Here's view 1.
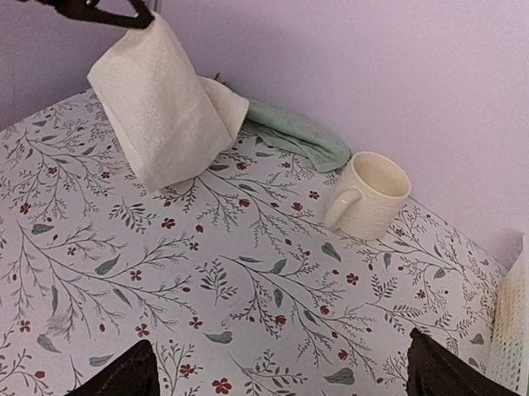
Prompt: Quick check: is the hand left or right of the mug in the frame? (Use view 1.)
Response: left

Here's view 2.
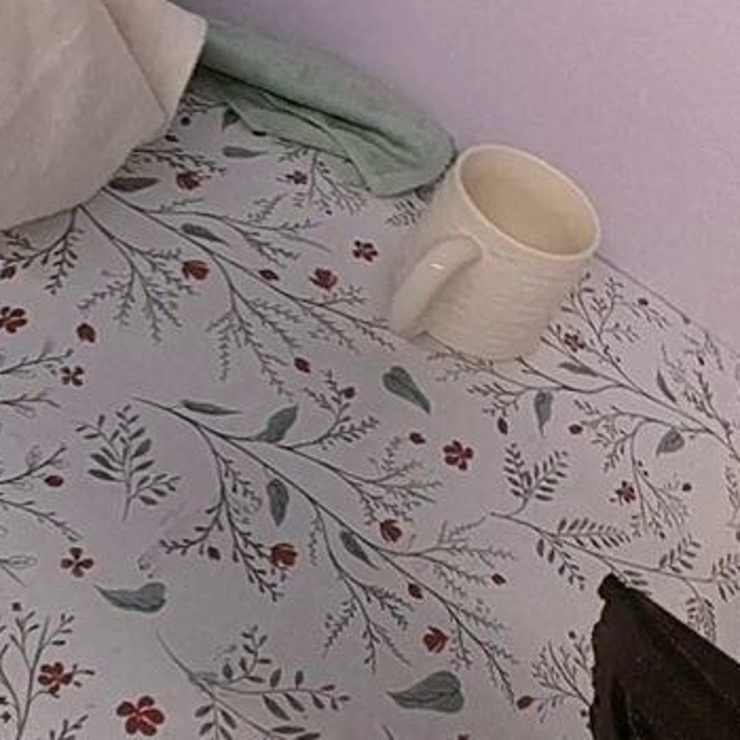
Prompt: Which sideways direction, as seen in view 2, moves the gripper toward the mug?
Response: right

